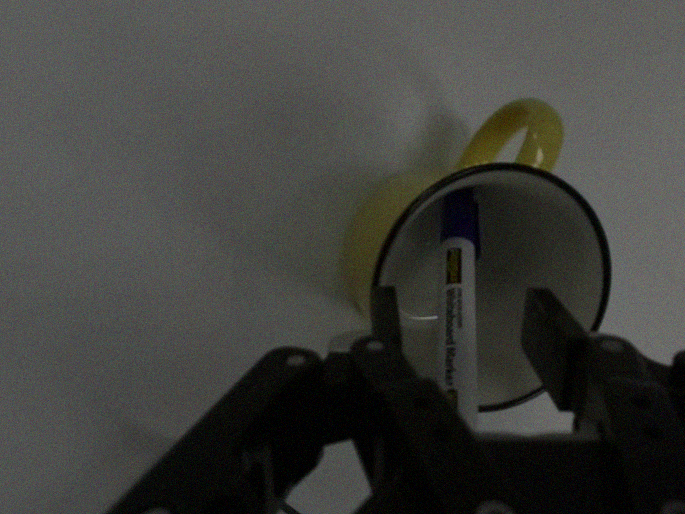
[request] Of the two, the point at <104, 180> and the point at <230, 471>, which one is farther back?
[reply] the point at <104, 180>
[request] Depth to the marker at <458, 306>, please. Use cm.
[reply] approximately 18.6 cm
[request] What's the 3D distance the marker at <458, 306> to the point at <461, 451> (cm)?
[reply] approximately 10.7 cm
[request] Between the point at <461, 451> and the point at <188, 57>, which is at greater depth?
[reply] the point at <188, 57>
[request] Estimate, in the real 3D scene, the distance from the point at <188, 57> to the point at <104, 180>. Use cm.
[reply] approximately 6.7 cm
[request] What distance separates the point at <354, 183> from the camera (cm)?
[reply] approximately 26.3 cm
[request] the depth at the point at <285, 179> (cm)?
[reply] approximately 25.6 cm
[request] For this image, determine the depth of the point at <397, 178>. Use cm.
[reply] approximately 26.4 cm
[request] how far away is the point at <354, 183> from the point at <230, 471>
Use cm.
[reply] approximately 19.2 cm
